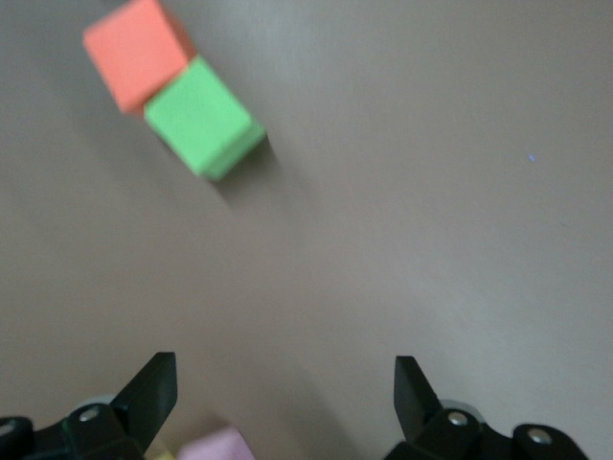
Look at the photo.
To get the green block at (194, 114) more centred, should the arm rotate the camera a bit right?
No

If you pull the green block at (194, 114) toward the centre of the photo, on which side of it are you, left or right?
Right

Measured horizontally, which side edge of the photo is a shorter distance from the red block at (139, 47): right or left?
Left

